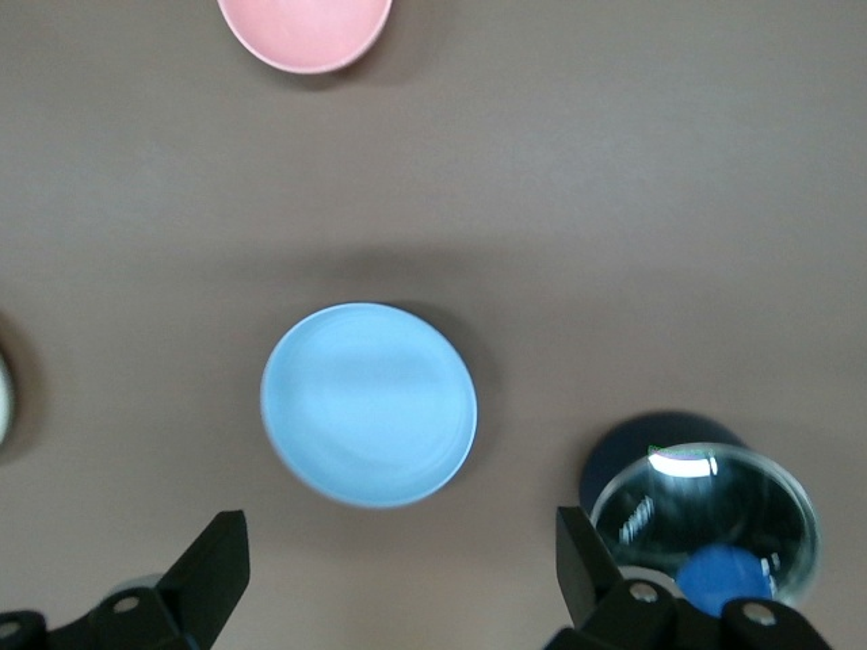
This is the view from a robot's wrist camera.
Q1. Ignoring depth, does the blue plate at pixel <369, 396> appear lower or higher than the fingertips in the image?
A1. higher

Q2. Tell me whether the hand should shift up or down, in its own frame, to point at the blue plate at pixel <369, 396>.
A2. down

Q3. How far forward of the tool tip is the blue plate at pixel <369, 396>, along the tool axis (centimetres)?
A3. 32.7 cm

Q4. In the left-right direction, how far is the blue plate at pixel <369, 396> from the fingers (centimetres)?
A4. 5.0 cm to the left

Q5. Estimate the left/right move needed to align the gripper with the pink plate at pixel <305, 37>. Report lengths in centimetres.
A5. 9.4 cm to the left

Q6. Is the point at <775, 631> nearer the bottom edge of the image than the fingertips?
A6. yes

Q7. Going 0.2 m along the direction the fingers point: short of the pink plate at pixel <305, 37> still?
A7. yes

